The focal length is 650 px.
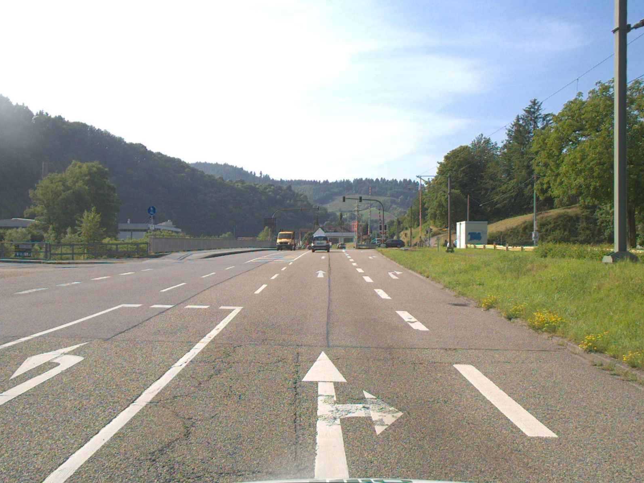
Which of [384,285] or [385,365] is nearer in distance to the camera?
[385,365]

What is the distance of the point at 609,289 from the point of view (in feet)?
40.5

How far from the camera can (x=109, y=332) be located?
9389 mm

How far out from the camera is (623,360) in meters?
8.02

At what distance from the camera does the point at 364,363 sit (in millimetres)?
7751

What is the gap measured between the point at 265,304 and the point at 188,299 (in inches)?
71.6

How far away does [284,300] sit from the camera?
48.7 ft

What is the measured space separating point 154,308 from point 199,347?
4.50m

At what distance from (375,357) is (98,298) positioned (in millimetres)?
8293

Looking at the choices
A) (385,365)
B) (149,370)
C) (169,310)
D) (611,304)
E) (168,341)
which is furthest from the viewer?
(169,310)

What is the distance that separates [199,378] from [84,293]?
9.72 m

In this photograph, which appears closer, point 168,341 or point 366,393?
point 366,393

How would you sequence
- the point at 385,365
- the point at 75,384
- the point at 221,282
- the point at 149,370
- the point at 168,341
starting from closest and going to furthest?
the point at 75,384
the point at 149,370
the point at 385,365
the point at 168,341
the point at 221,282

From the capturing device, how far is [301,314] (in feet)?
40.4

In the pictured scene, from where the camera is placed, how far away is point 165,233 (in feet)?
145

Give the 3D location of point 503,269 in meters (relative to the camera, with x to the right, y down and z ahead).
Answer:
(5.69, 0.83, 20.39)

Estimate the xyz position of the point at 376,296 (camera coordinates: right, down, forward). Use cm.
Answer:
(137, 132, 1642)

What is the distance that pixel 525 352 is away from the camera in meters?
8.71

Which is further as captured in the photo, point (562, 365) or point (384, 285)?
point (384, 285)

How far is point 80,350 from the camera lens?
7892mm

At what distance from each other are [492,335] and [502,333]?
9.2 inches

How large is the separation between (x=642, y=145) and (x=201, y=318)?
133 feet

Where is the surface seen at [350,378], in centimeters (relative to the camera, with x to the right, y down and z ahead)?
(31, 140, 699)
